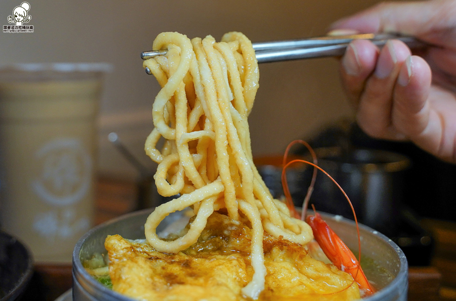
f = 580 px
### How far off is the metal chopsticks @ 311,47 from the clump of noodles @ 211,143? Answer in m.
0.095 m

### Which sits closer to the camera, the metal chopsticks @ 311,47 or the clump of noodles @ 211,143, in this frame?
the clump of noodles

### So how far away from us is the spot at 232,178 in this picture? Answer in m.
0.293 m

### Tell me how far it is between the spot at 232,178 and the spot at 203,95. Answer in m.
0.044 m

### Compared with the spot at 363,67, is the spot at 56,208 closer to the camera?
nope

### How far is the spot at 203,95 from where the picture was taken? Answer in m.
0.287 m

